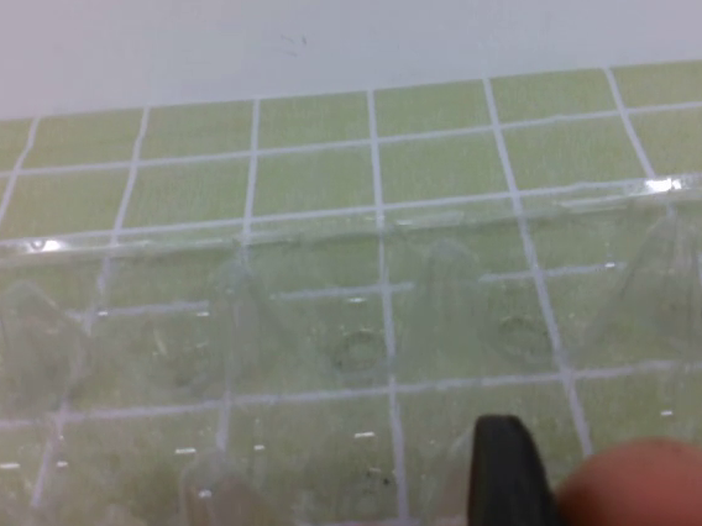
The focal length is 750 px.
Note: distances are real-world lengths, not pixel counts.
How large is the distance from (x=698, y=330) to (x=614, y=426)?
4.5 centimetres

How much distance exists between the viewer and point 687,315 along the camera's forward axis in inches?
9.09

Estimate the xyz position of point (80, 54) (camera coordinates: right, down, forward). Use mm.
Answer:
(-110, -85, 311)

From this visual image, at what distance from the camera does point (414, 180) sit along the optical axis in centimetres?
27.9

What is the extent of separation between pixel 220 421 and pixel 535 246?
4.64 inches

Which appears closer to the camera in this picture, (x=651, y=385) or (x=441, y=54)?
(x=651, y=385)

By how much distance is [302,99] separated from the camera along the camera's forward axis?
32.1 cm

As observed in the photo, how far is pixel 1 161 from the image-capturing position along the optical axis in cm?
30.8

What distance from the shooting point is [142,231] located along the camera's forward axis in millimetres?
274

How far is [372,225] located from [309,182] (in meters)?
0.035

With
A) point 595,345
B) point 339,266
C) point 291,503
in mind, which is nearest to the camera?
point 291,503

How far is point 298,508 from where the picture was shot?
196mm

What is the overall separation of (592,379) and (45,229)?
0.198 m

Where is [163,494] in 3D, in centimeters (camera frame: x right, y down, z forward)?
(-5.0, 6.2, 20.2)

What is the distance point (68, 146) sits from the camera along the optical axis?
311mm

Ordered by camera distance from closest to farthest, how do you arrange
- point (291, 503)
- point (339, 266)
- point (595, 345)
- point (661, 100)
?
point (291, 503), point (595, 345), point (339, 266), point (661, 100)

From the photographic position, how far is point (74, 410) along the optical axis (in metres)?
0.222

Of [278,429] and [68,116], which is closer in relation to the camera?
[278,429]

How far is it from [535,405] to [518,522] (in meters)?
0.133

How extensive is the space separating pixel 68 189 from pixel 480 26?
0.174 m

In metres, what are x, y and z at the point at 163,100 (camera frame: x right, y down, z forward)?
(-0.080, -0.070, 0.325)

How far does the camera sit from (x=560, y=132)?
0.289 metres

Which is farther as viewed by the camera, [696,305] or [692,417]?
[696,305]
